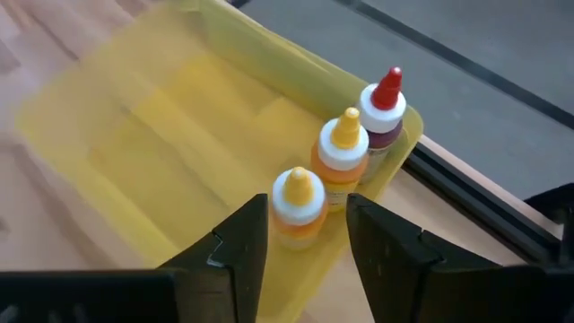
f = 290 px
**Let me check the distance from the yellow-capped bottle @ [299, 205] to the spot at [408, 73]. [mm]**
1431 mm

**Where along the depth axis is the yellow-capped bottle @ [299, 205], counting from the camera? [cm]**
14.5 cm

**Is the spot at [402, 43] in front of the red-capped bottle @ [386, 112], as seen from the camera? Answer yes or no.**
no

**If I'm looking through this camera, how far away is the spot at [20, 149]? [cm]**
28.2 cm

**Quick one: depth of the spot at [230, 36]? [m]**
0.306 m

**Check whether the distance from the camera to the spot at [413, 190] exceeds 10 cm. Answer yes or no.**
yes

